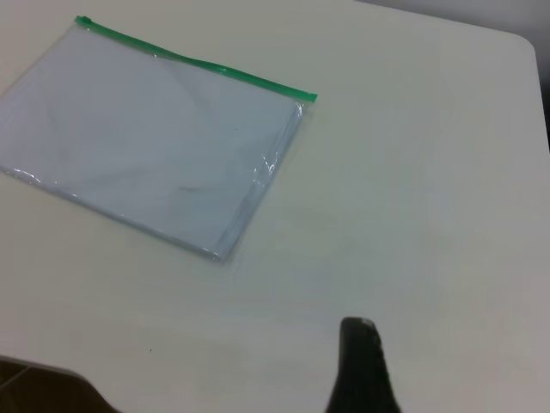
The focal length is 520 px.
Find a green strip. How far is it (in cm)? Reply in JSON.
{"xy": [82, 21], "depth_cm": 65.7}
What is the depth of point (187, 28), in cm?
66.9
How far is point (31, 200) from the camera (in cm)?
52.2
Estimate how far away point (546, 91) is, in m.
0.803
